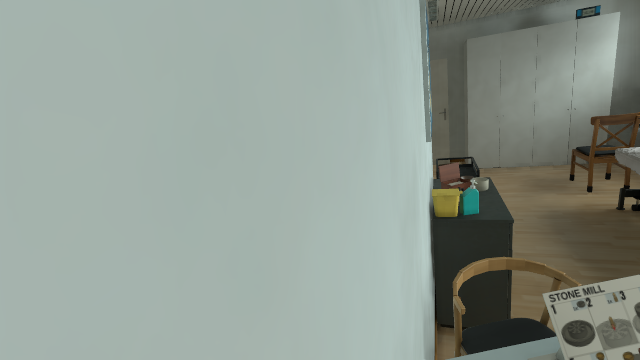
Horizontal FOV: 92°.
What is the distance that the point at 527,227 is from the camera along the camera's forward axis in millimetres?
3261

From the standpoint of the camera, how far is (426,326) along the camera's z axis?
1.13 metres

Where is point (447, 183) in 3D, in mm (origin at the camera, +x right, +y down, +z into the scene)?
(961, 26, 2331)

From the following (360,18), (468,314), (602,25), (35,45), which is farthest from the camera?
(602,25)

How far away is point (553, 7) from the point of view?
498.9 centimetres

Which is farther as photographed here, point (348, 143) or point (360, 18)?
point (360, 18)

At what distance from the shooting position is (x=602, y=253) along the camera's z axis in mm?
2656

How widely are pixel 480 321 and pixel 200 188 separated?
92.90 inches

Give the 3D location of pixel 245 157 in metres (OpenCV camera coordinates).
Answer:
(-0.025, -0.008, 0.105)

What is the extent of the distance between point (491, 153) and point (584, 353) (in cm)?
515.1

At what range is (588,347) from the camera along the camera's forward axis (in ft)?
2.66

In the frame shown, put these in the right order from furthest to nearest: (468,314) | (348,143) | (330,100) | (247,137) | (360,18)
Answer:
(468,314), (360,18), (348,143), (330,100), (247,137)

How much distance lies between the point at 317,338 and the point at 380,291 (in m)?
0.18

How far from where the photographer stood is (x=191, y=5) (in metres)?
0.08

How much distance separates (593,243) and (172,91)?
12.389ft

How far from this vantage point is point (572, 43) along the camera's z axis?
14.942 feet

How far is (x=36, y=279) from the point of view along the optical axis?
5.0 centimetres

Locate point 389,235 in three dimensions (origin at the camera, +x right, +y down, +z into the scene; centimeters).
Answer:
(8.9, 7.1, 39.4)

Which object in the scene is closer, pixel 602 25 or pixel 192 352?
pixel 192 352

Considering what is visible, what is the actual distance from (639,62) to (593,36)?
1149 millimetres

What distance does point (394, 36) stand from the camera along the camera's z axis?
1.710ft

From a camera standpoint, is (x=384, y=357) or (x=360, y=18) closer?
(x=360, y=18)

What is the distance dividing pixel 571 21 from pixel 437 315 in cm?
493.0
